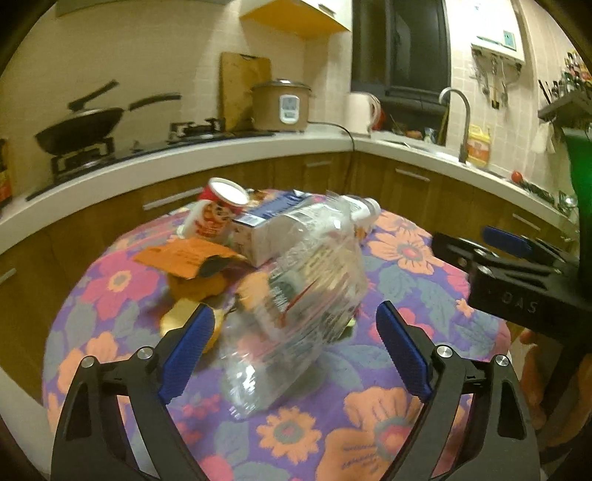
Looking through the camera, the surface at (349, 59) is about 1.134 m away.
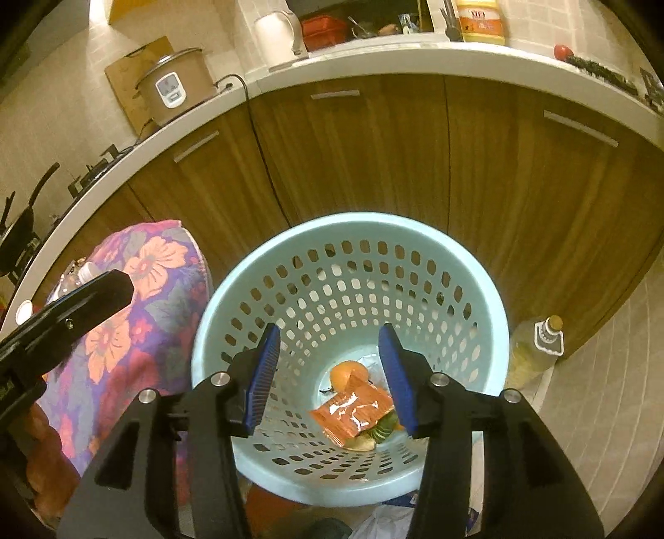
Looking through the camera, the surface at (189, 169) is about 0.543 m away.
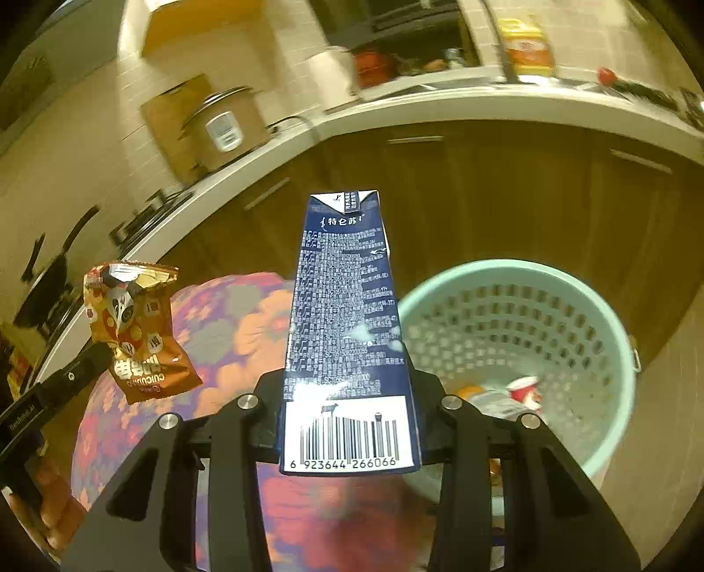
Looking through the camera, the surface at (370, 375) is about 0.073 m away.
